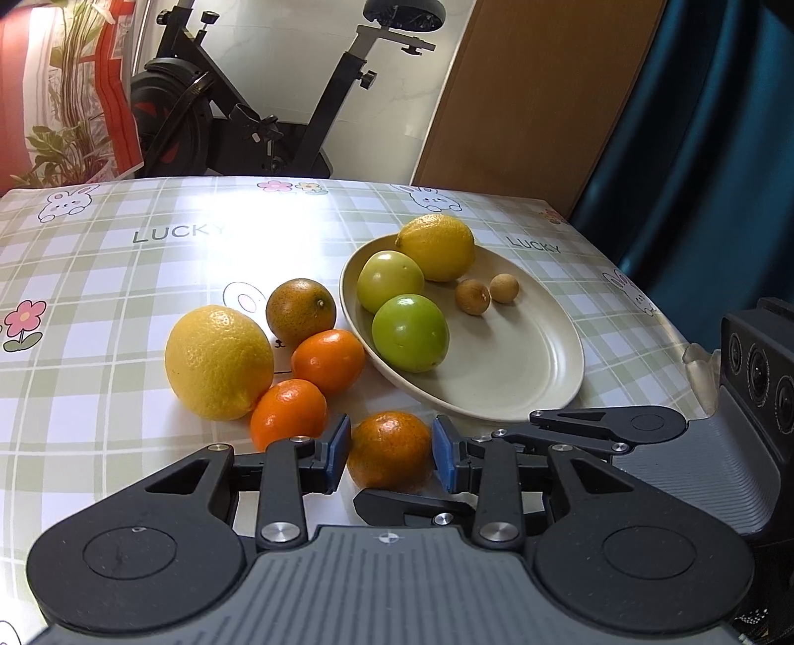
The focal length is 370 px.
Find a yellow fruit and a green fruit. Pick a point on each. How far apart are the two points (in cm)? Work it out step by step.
Yellow fruit: at (219, 354), depth ≈ 15.2 cm
Green fruit: at (409, 328), depth ≈ 20.7 cm
Gap across the image ≈ 8.7 cm
Depth gap = 20.7 - 15.2 = 5.5 cm
Distance = √(gap across the image² + depth gap²) = √(8.7² + 5.5²) = 10.3 cm
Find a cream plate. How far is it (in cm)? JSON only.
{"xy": [514, 359], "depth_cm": 26.7}
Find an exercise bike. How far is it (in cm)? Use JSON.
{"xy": [177, 88], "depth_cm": 75.7}
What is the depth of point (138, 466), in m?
0.145
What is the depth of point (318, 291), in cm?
21.0
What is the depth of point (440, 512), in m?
0.124
